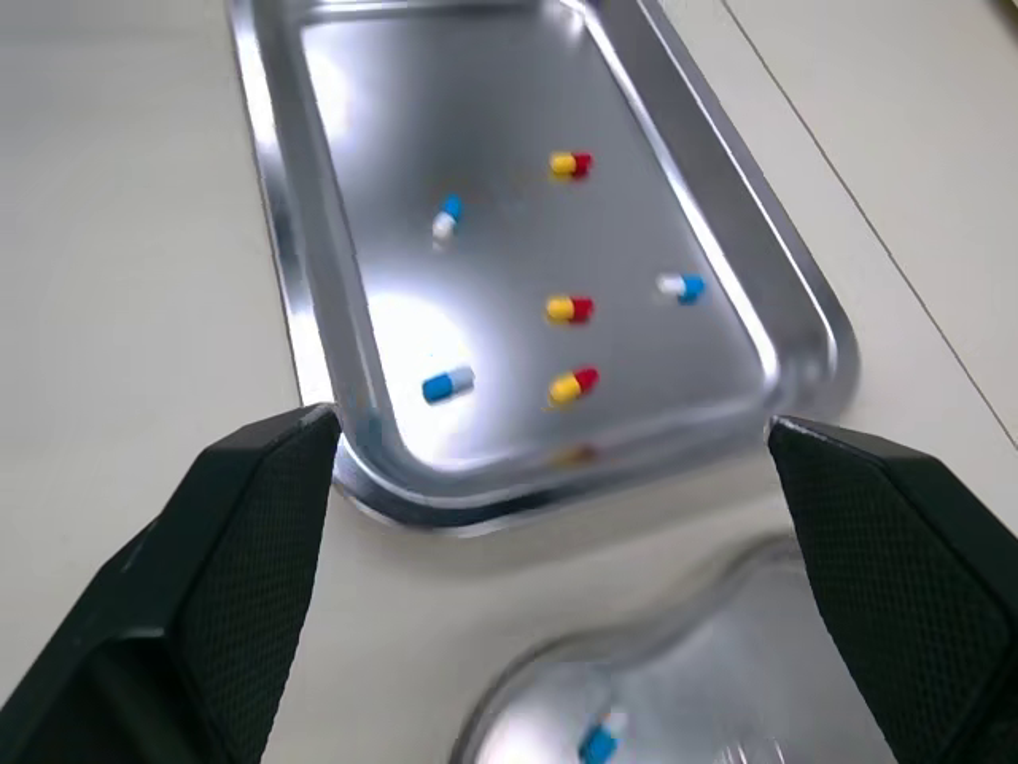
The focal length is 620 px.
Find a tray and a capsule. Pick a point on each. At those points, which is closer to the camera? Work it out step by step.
Tray: at (390, 107), depth ≈ 28.5 cm
Capsule: at (563, 309), depth ≈ 24.7 cm
Comparison: 24.7 < 28.5
Closer to the camera: capsule
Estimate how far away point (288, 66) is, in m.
0.284
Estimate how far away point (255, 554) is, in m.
0.068
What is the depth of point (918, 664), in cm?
6.7
